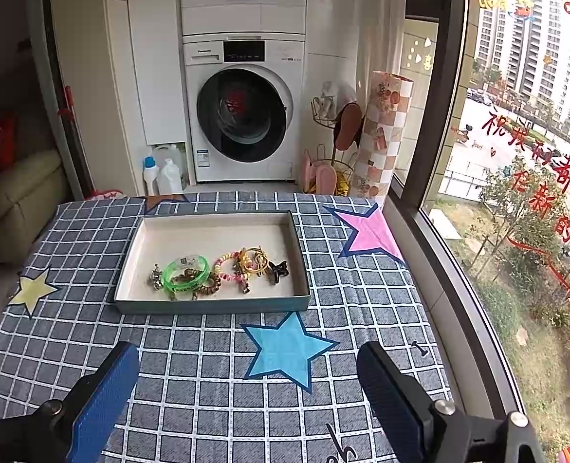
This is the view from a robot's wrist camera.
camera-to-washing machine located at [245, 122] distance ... 142 cm
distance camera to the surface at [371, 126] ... 114 cm
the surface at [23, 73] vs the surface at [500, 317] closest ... the surface at [500, 317]
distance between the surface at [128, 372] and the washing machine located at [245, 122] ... 146 cm
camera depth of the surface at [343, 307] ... 45 cm
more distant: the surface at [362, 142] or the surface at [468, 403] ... the surface at [362, 142]
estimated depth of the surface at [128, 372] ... 9 cm
